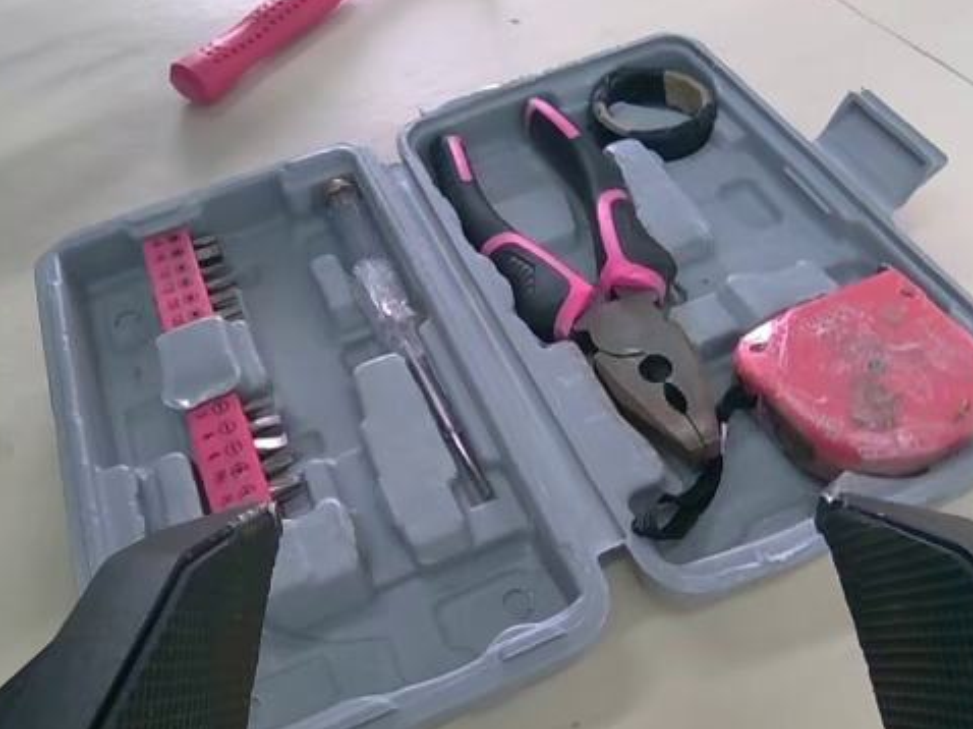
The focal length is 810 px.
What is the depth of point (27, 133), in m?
0.346
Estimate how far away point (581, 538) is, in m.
0.198
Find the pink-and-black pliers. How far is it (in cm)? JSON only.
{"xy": [644, 357], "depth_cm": 22.6}
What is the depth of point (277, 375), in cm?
24.7
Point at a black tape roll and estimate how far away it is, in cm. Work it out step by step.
Position in the image: (676, 90)
Edge pixels: (591, 114), (715, 114)
Apparent size = 715 - 591 = 124 px
Real size: about 4.3 cm
Depth = focal length * real size / apparent size = 810 * 4.3 / 124 = 28.1 cm
